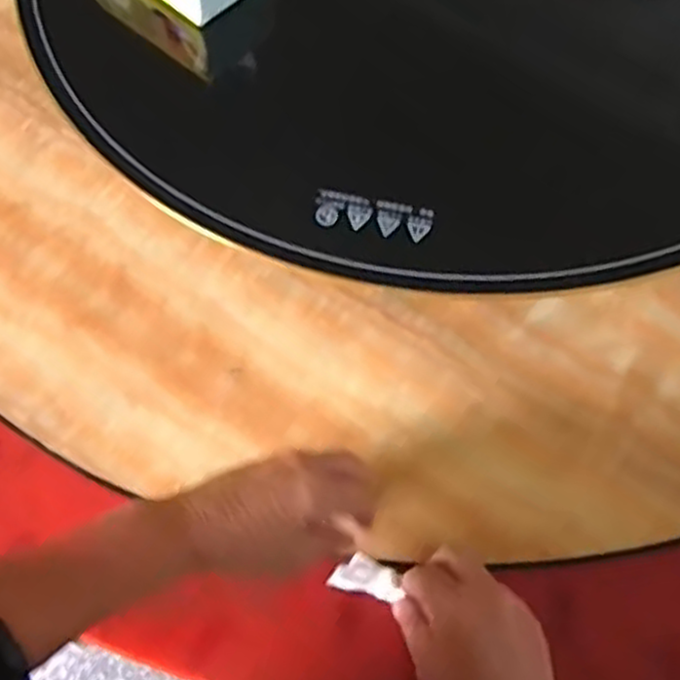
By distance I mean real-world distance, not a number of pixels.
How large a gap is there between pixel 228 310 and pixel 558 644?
12.20 inches

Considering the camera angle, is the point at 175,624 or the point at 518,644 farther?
the point at 175,624

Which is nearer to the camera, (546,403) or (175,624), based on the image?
(175,624)

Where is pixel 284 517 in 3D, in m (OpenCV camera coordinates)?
(-0.030, 0.094, 0.412)

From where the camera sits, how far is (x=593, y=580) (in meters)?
0.499

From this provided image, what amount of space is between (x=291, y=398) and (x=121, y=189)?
0.230 m

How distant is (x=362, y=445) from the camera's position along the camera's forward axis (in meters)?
0.532

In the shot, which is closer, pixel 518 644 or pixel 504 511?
pixel 518 644

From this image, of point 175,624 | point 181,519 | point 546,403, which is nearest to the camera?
point 181,519

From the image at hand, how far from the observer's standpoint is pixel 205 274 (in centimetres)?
58.4

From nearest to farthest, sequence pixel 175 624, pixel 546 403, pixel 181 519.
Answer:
pixel 181 519 → pixel 175 624 → pixel 546 403

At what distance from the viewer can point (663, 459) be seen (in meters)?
0.532

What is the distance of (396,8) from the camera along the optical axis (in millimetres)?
1016

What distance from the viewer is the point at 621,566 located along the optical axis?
19.80 inches

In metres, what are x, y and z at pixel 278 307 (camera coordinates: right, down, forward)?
(-0.047, -0.024, 0.576)

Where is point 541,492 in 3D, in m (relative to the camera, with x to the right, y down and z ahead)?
(0.130, 0.099, 0.518)

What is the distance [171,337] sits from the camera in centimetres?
56.4

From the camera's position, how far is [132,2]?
0.675 metres

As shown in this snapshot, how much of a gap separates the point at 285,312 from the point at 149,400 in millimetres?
119

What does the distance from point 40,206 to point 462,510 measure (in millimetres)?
397

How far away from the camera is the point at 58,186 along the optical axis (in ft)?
2.017

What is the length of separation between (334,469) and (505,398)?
158 mm

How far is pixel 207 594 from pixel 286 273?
9.46 inches
